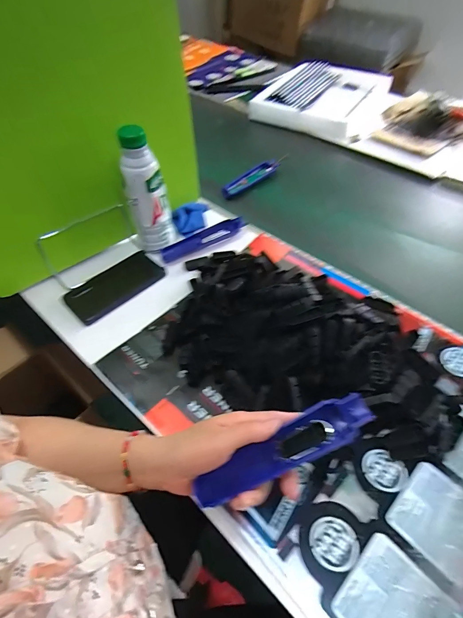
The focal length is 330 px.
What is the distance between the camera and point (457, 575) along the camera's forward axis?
30.3 centimetres

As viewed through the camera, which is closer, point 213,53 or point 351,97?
point 351,97

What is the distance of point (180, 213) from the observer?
0.64 meters

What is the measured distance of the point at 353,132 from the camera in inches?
35.02

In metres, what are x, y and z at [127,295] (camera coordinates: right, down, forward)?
(-0.167, -0.022, 0.533)

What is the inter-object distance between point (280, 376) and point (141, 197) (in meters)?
0.34

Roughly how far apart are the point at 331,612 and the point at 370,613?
0.03 metres

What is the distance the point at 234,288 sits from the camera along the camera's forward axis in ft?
1.54

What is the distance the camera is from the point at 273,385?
396mm

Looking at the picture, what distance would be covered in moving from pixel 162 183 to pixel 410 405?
1.528 feet

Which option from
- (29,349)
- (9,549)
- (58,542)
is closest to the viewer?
(9,549)

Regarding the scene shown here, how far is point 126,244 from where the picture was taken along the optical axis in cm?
61.6

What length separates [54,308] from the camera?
0.52 metres

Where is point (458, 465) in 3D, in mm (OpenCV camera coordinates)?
(246, 170, 361)

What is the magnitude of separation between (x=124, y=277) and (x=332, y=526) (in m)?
0.45

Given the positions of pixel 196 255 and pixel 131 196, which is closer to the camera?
pixel 131 196

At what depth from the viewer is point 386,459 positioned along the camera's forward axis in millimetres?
375

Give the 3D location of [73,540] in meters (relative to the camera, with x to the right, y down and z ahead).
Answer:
(-0.112, 0.164, 0.236)

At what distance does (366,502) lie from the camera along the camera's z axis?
0.35 metres

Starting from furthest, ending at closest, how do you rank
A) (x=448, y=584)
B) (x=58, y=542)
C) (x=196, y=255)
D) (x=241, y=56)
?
(x=241, y=56)
(x=196, y=255)
(x=448, y=584)
(x=58, y=542)

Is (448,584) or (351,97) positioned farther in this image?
(351,97)

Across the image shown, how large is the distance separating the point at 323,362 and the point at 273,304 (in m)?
0.10

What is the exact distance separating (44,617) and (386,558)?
29.0 centimetres
